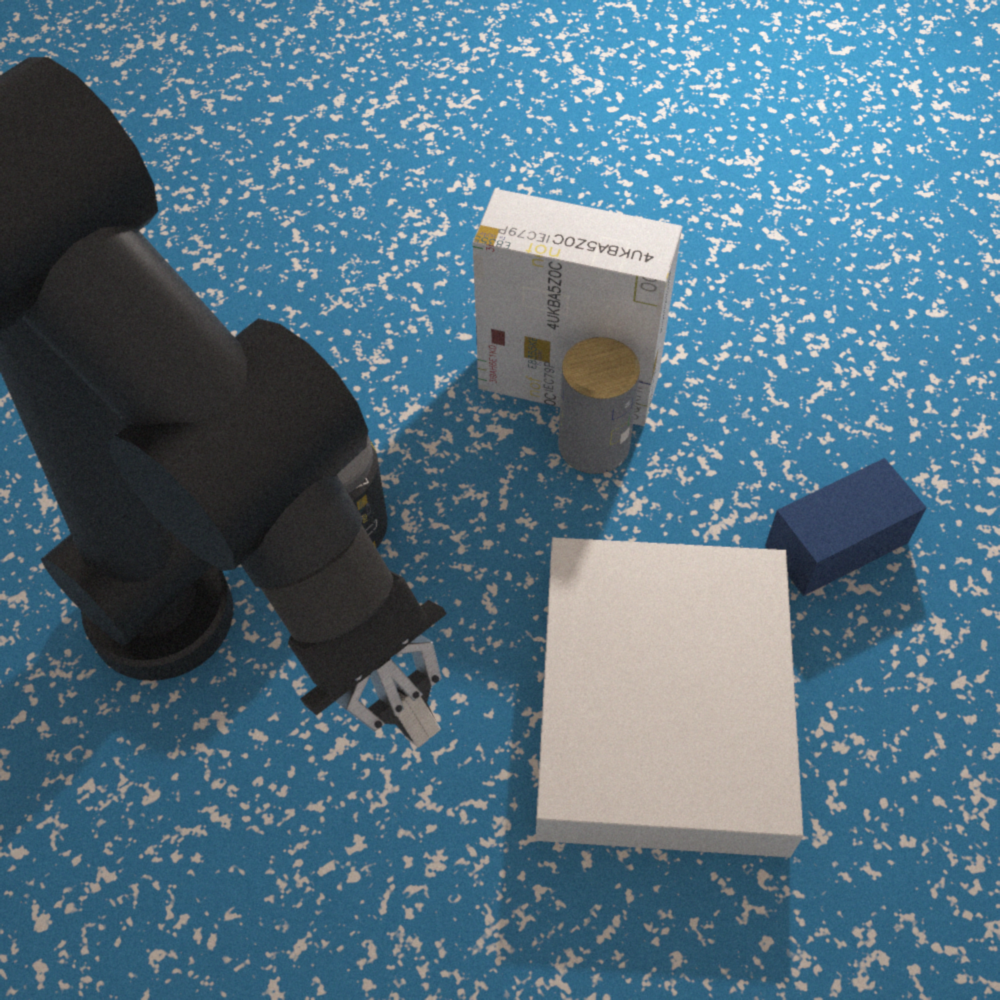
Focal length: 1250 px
The distance of the block at [845, 525] from the box at [567, 292] is about 0.303 m.
The estimated distance from pixel [326, 251] to the can at [597, 404] is 0.400 m.
The distance of pixel [630, 821] from pixel [811, 879] is about 0.152 m.
